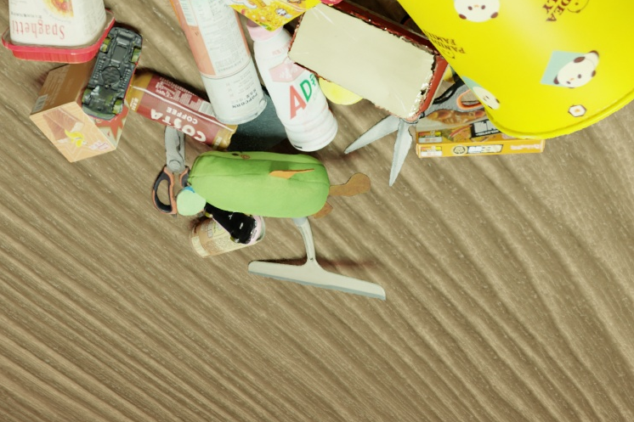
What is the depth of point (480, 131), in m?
0.98
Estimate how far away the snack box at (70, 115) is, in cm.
103.8
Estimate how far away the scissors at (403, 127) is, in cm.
94.6
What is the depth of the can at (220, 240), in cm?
121.0
